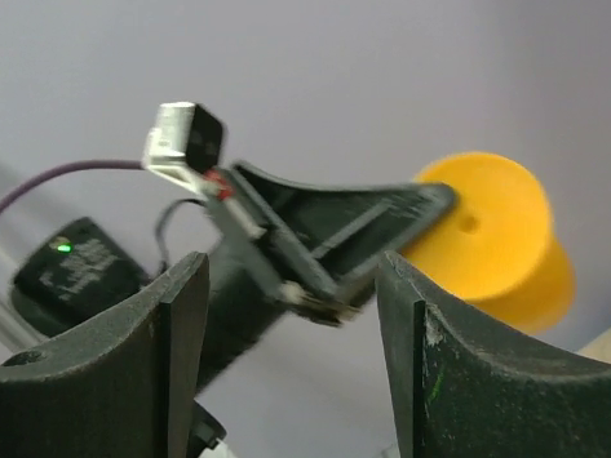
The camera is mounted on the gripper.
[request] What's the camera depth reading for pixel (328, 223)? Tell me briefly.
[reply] Roughly 27.0 centimetres from the viewpoint.
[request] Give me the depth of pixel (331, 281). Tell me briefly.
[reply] Approximately 24.8 centimetres.
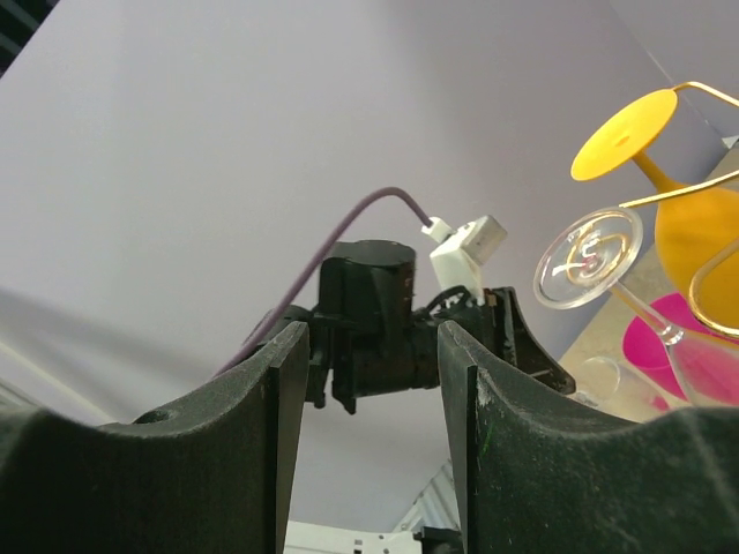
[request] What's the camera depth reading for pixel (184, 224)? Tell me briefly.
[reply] Roughly 69.4 centimetres from the viewpoint.
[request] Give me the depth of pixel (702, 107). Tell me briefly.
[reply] Approximately 75.6 centimetres.
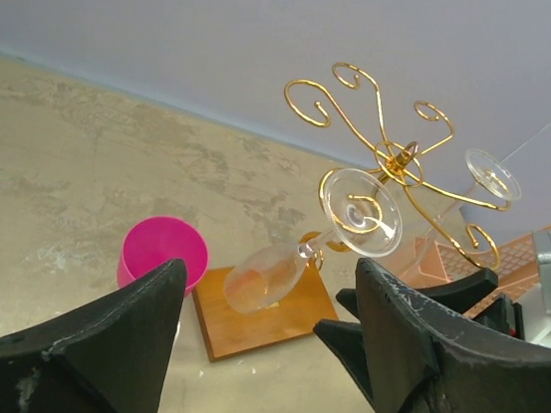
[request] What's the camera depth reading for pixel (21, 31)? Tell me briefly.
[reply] Roughly 64.2 centimetres from the viewpoint.
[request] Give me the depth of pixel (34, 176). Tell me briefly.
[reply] Approximately 54.2 centimetres.
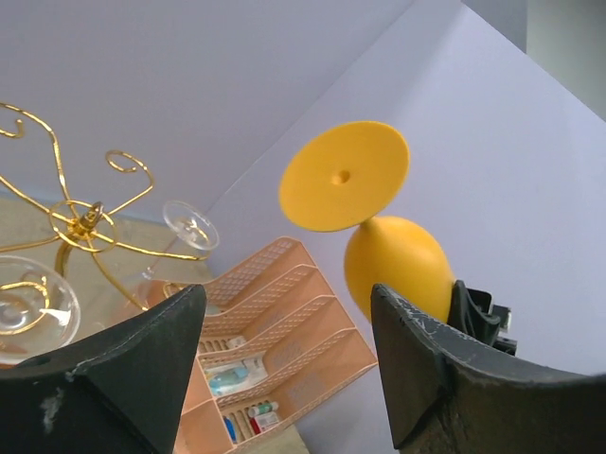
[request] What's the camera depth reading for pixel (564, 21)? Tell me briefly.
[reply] Roughly 187.5 centimetres from the viewpoint.
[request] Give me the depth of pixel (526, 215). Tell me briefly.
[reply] Approximately 74.5 centimetres.
